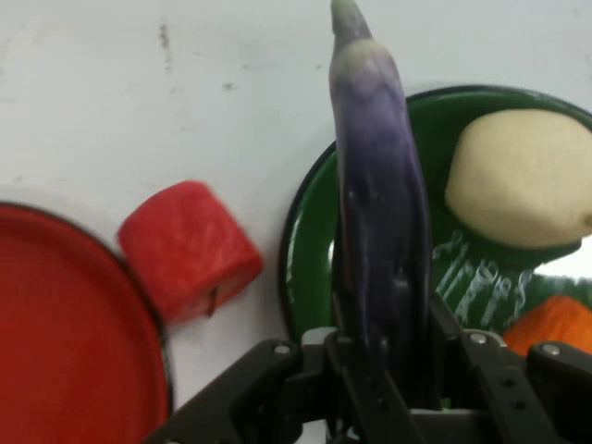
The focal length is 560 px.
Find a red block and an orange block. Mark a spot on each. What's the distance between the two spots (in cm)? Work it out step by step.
Red block: at (190, 251), depth ≈ 27.8 cm
Orange block: at (555, 327), depth ≈ 26.7 cm
Difference in the image plane ≈ 17.9 cm
Depth difference = 27.8 - 26.7 = 1.1 cm
Total distance = √(difference in the image plane² + depth difference²) = √(17.9² + 1.1²) = 17.9 cm
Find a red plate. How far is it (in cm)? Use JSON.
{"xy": [65, 343], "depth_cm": 32.5}
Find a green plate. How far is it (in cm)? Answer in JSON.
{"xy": [310, 268], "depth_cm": 30.8}
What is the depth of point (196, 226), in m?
0.282
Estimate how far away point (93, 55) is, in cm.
38.9
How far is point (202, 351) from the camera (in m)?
0.325
